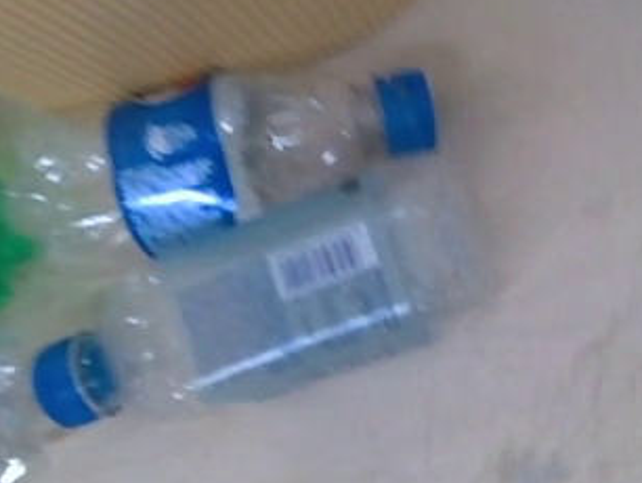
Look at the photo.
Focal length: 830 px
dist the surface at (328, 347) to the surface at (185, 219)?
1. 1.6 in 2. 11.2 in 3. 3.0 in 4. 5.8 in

3. 3.0 in

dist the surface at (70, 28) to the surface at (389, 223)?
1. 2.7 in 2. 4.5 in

2. 4.5 in

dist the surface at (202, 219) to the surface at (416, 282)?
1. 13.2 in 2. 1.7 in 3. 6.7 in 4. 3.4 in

4. 3.4 in

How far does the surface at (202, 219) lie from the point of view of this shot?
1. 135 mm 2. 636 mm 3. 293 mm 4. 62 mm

3. 293 mm

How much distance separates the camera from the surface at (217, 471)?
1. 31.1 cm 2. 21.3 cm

1. 31.1 cm

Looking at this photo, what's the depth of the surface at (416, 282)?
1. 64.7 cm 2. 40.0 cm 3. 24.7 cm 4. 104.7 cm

3. 24.7 cm

